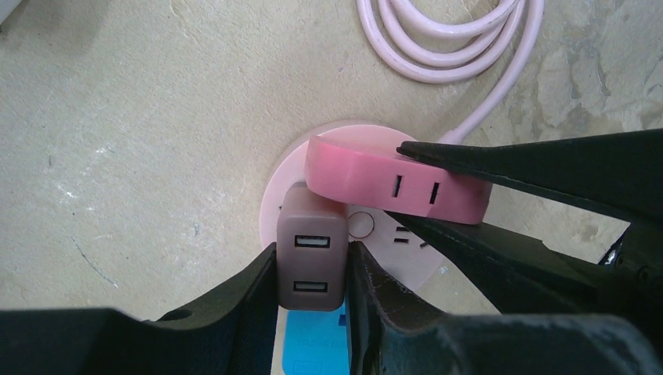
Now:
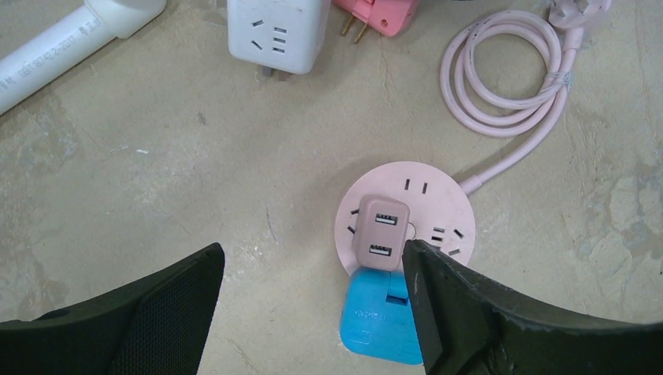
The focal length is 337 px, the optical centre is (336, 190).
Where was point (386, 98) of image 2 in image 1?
[183, 31]
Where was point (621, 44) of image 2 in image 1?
out of view
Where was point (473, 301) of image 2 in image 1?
on the gripper
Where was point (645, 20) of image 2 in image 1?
out of view
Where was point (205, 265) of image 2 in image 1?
on the gripper
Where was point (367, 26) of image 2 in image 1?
out of view
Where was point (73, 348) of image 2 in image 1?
on the gripper
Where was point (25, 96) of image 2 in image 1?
out of view
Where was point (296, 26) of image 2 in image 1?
out of view
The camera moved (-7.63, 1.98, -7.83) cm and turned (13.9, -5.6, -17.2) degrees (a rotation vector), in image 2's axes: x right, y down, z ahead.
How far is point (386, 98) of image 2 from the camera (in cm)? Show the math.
Match in image 1: (183, 31)
Lens distortion: small
Without the rotation = (183, 31) rotated by (-13.9, 5.6, 17.2) degrees = (268, 96)
Disparity in x = 268 − 386 = -118 px
Pixels from centre = 268 − 336 = -68 px
Depth = (focal length × move right − pixels from centre × move ahead) / disparity = (337 × (-7.63) − (-68) × (-7.83)) / (-118) = (-2571.31 − 532.44) / (-118) = -3103.75 / (-118) = 26.3 cm
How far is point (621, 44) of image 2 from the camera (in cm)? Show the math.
Match in image 1: out of view, so can't triangulate
Depth by eye ≈ 26.5 cm
